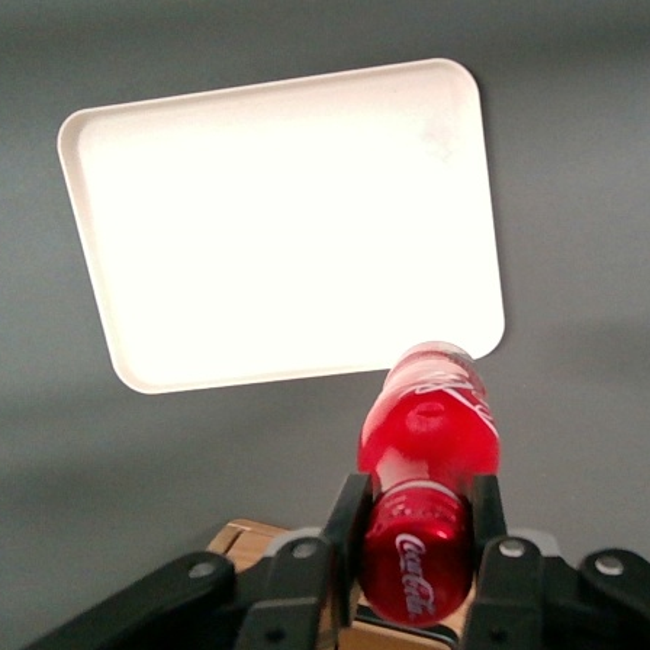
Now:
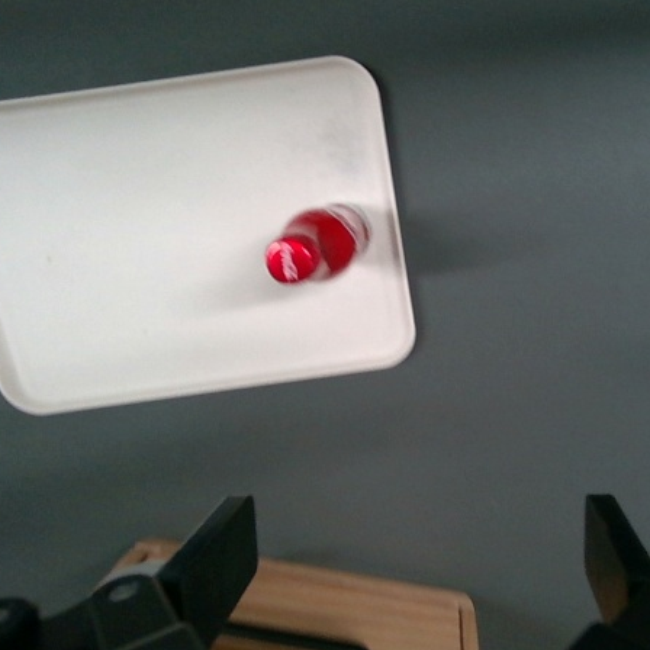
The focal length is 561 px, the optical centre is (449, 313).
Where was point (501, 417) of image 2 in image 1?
[584, 412]
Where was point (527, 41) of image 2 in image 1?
[624, 42]
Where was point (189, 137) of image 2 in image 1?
[297, 135]
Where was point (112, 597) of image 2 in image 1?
on the gripper
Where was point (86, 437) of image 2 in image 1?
[188, 418]
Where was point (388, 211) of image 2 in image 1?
[483, 205]
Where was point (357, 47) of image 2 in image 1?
[458, 49]
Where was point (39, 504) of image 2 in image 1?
[144, 479]
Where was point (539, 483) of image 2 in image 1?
[620, 480]
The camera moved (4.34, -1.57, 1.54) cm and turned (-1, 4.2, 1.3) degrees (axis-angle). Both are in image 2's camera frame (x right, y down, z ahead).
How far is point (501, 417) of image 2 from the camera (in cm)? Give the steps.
Match in image 1: (584, 412)
Lens distortion: small
With the camera's turn undone = (584, 412) rotated by (1, -4.2, -1.3) degrees = (543, 398)
Shift in x = 543 − 501 = 42 px
Pixels from centre = 543 − 449 = 94 px
Depth = (focal length × move right − pixels from centre × move ahead) / shift = (561 × 4.34 − 94 × 1.54) / 42 = (2434.74 − 144.76) / 42 = 2289.98 / 42 = 54.5 cm
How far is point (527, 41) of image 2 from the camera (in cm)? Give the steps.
Match in image 1: (624, 42)
Lens distortion: small
With the camera's turn undone = (624, 42) rotated by (1, -4.2, -1.3) degrees = (575, 32)
Shift in x = 575 − 527 = 48 px
Pixels from centre = 575 − 449 = 126 px
Depth = (focal length × move right − pixels from centre × move ahead) / shift = (561 × 4.34 − 126 × 1.54) / 48 = (2434.74 − 194.04) / 48 = 2240.7 / 48 = 46.7 cm
